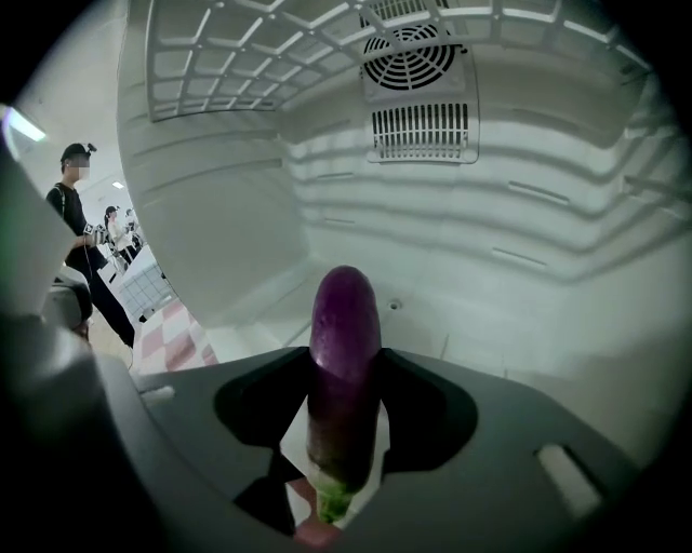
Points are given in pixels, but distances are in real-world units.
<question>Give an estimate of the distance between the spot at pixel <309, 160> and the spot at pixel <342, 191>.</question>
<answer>0.068 m</answer>
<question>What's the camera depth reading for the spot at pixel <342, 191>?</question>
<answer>0.195 m</answer>
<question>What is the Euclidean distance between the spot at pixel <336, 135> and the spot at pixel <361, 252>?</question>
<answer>0.152 m</answer>
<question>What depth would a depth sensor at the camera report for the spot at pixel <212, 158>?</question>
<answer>0.130 m</answer>
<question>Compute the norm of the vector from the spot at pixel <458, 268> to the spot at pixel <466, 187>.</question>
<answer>0.081 m</answer>
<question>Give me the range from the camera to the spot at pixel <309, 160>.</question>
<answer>0.195 m</answer>
